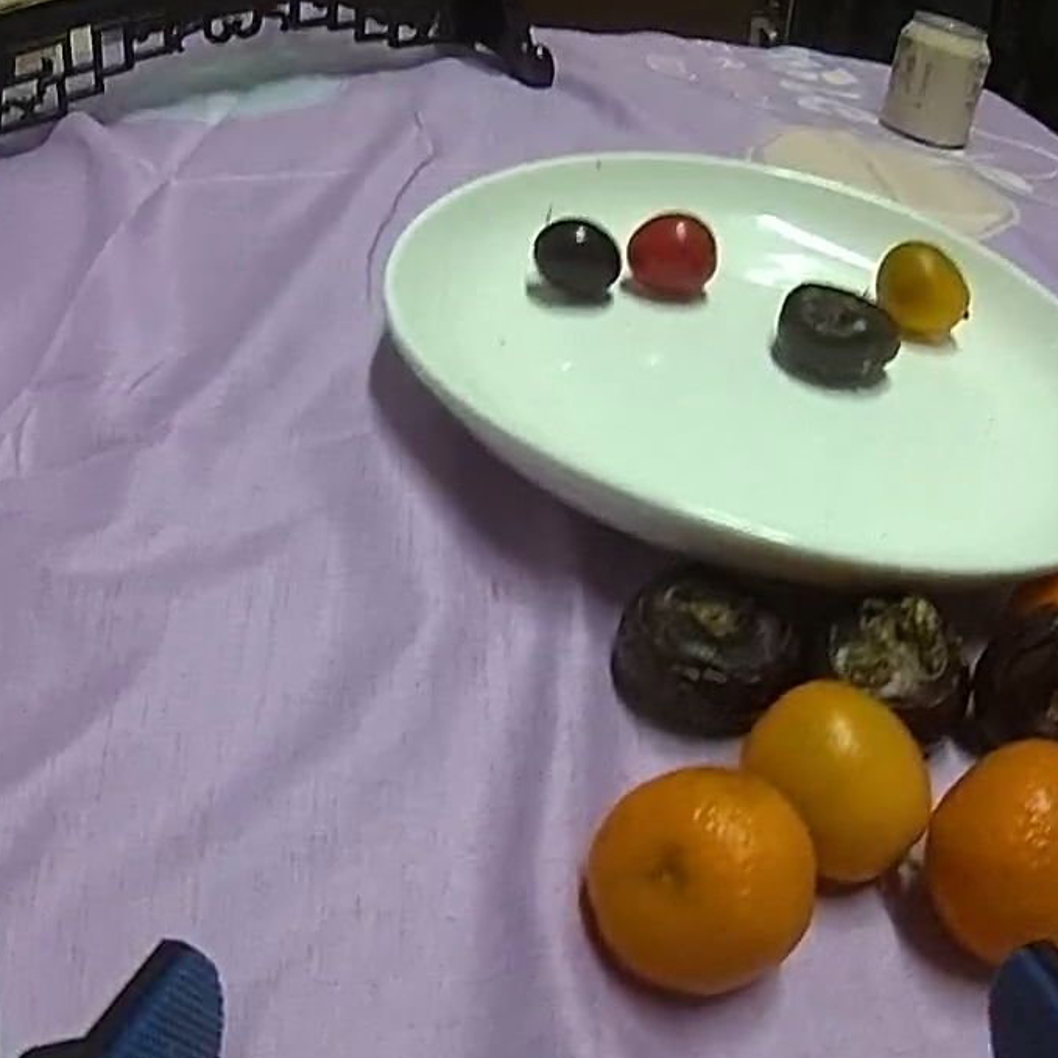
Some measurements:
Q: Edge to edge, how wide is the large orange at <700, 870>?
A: About 4.0 cm, judging by the image.
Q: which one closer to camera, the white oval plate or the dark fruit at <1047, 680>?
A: The dark fruit is nearer the lens.
